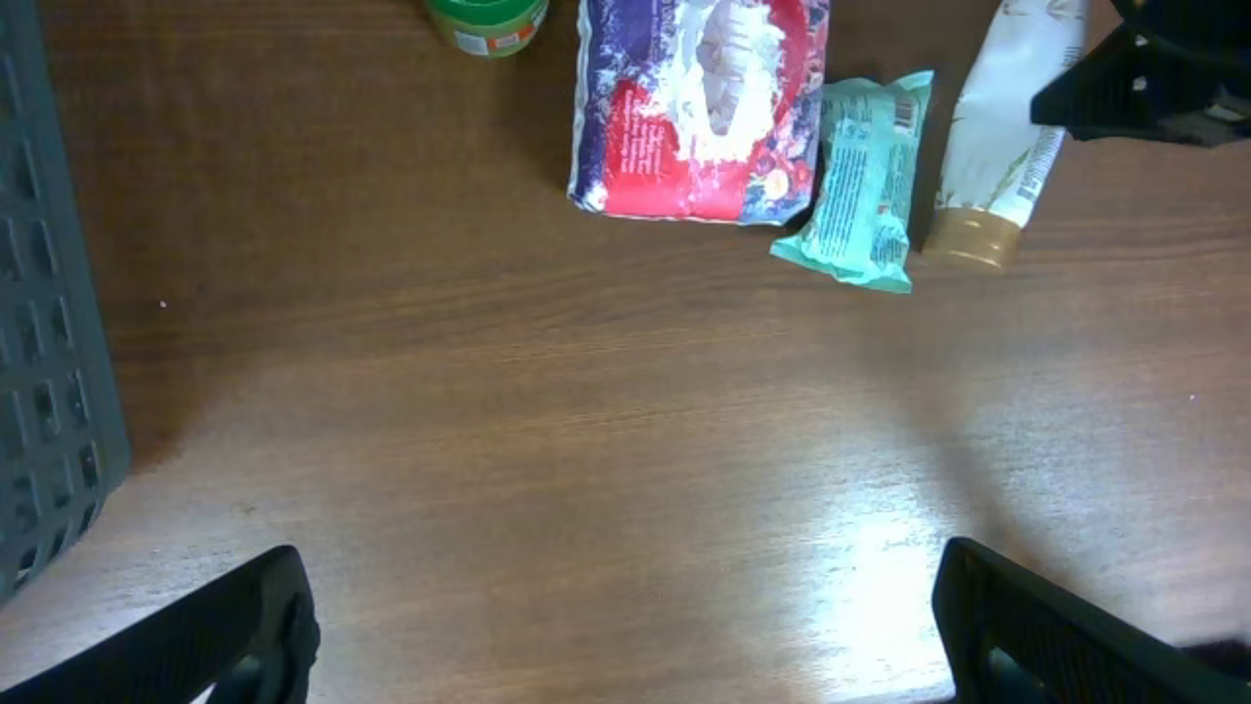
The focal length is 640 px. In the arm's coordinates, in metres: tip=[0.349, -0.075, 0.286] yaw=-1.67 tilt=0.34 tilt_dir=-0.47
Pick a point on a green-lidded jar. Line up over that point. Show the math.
Green-lidded jar: at (489, 28)
Where the gripper would land: (564, 341)
Offset right in the picture ≈ -0.037 m
Offset up in the picture ≈ 0.155 m
Picture right, in the arm's axes = (cos(yaw), sin(yaw)) = (cos(-1.67), sin(-1.67)) = (-0.099, -0.995)
Picture up, in the arm's axes = (-sin(yaw), cos(yaw)) = (0.995, -0.099)
Move = offset right · picture right + offset up · picture up = -0.037 · (-0.099, -0.995) + 0.155 · (0.995, -0.099) = (0.158, 0.021) m
New position = tip + move = (0.349, -0.075) + (0.158, 0.021) = (0.507, -0.054) m
Length of the move = √(0.158² + 0.021²) = 0.159 m
Lined up already (within 0.02 m)? 0.159 ≥ 0.02, so no
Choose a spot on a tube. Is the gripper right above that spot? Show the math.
Tube: at (1001, 149)
Where the gripper would land: (564, 341)
Offset right in the picture ≈ 0.242 m
Offset up in the picture ≈ 0.114 m
Picture right, in the arm's axes = (cos(yaw), sin(yaw)) = (cos(-1.67), sin(-1.67)) = (-0.099, -0.995)
Picture up, in the arm's axes = (-sin(yaw), cos(yaw)) = (0.995, -0.099)
Move = offset right · picture right + offset up · picture up = 0.242 · (-0.099, -0.995) + 0.114 · (0.995, -0.099) = (0.089, -0.252) m
New position = tip + move = (0.349, -0.075) + (0.089, -0.252) = (0.438, -0.327) m
Length of the move = √(0.089² + (-0.252)²) = 0.267 m
Lined up (within 0.02 m)? 0.267 ≥ 0.02, so no
